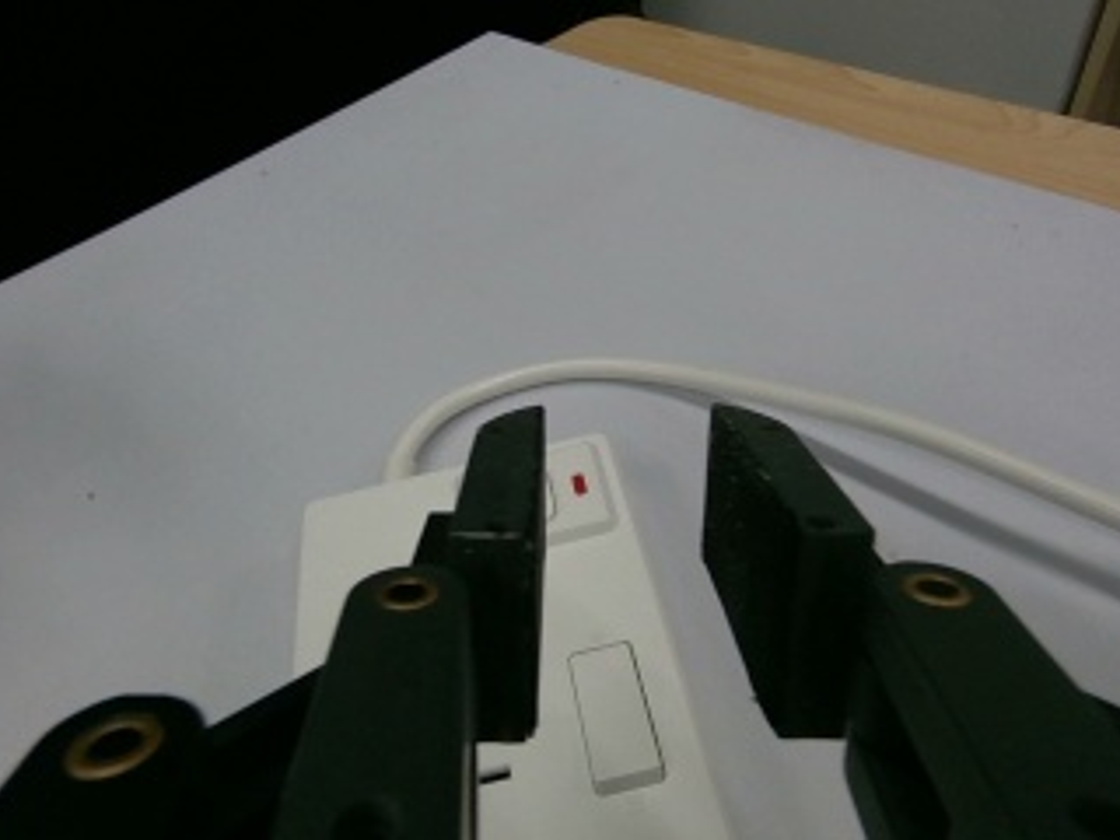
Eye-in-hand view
Edge to edge, how wide is the white push switch at [621, 747] in millimeters? Number only.
14
I want to know how far the white push switch at [621, 747] is from the camera. Use millimeters. Number only.
148
